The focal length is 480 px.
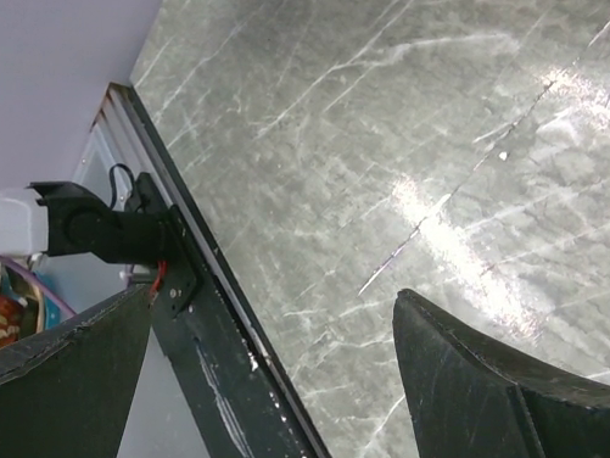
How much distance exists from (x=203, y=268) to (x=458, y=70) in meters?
0.322

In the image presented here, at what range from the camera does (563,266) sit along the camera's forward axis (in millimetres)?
283

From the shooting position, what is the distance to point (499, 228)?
1.017 ft

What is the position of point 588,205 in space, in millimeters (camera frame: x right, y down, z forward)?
(161, -13, 277)

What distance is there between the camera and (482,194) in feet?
1.049

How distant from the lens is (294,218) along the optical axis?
1.433ft

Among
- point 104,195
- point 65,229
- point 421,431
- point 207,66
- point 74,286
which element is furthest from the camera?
point 74,286

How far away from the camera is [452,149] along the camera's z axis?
1.106ft

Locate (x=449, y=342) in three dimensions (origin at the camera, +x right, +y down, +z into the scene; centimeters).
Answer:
(2.9, 2.3, 9.7)

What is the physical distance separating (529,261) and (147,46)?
1.900ft

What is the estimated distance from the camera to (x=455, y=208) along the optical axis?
33.2 centimetres

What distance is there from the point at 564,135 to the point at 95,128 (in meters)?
0.678

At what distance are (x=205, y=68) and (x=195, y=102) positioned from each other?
4.1 cm

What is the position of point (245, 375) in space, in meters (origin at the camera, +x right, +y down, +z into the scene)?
(-0.058, 0.143, 0.462)

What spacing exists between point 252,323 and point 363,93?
0.239 metres

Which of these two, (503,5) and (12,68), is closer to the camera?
(503,5)

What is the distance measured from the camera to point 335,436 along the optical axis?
385mm

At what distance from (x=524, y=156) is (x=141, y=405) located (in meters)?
0.516

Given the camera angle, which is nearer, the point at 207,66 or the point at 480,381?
the point at 480,381

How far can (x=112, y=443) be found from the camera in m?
0.116

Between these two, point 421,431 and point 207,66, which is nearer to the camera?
point 421,431

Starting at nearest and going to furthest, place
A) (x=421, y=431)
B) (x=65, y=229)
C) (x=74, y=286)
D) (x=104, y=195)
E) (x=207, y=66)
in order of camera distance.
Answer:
(x=421, y=431)
(x=65, y=229)
(x=207, y=66)
(x=104, y=195)
(x=74, y=286)

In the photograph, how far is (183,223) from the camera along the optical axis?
0.553 m
